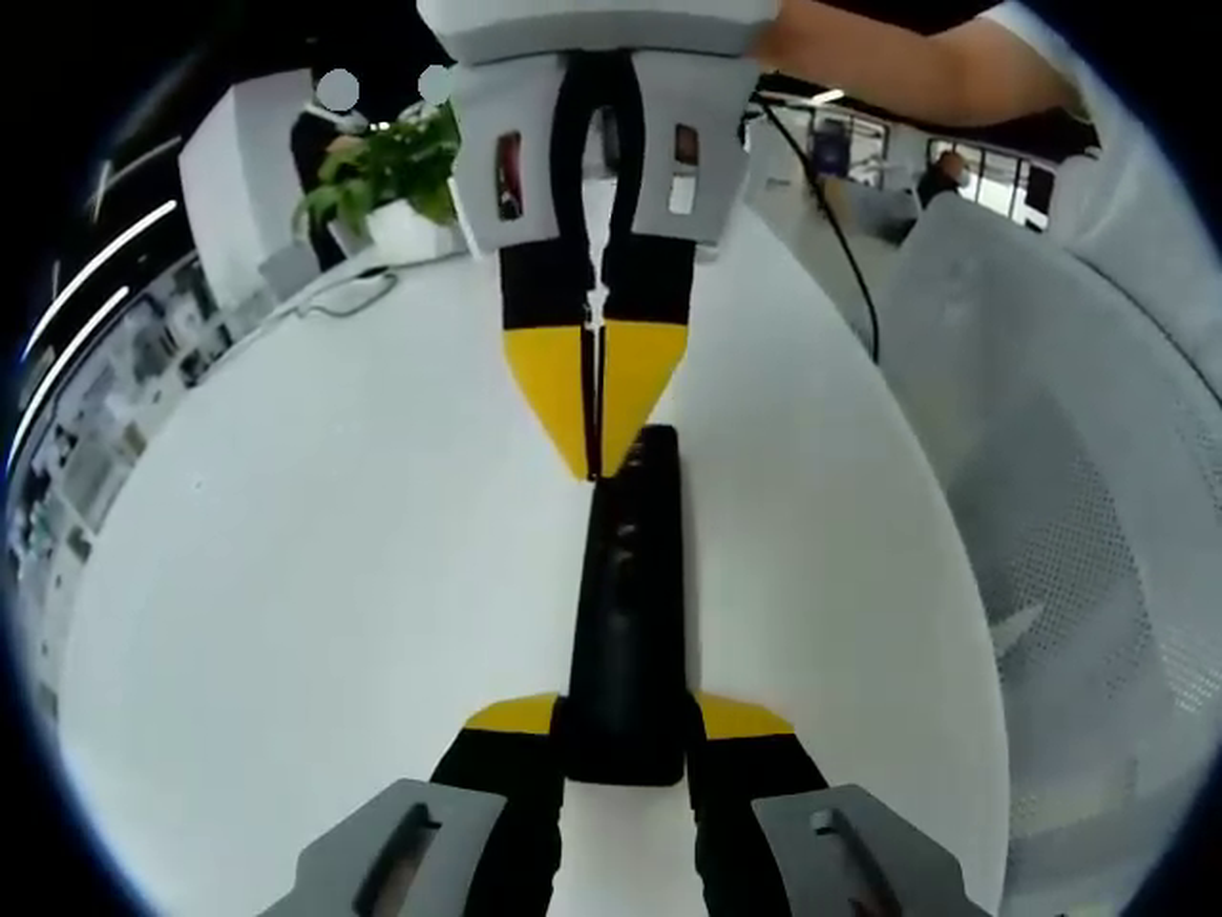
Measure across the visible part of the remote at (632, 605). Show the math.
True size ≈ 3.6 cm
Endpoints: (579, 602), (684, 609)
Size in the image = √((684 − 579)² + (609 − 602)²) = 105 px
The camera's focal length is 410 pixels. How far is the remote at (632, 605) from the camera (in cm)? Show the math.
Distance = focal length × true size ÷ size in the image = 410 × 3.6 ÷ 105 = 14.1 cm
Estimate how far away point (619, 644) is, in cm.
12.4
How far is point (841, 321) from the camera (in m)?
0.293
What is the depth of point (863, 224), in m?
2.700
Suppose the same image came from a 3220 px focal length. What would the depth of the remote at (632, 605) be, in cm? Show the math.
Distance = focal length × true size ÷ size in the image = 3220 × 3.6 ÷ 105 = 110.4 cm
